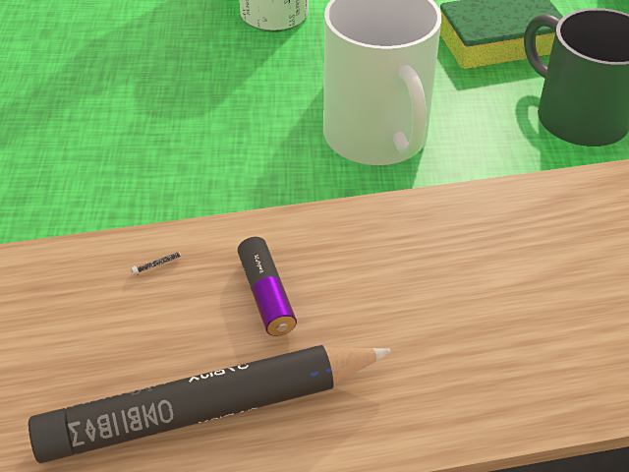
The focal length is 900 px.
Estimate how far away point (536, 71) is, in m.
0.778
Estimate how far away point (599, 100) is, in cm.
70.5
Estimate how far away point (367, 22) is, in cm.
72.2
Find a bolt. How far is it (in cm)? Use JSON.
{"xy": [154, 264], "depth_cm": 42.6}
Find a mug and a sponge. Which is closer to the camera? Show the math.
Mug: pixel (580, 82), depth ≈ 70.0 cm
Sponge: pixel (493, 29), depth ≈ 80.0 cm
Compare the depths: 70.0 < 80.0
Closer to the camera: mug
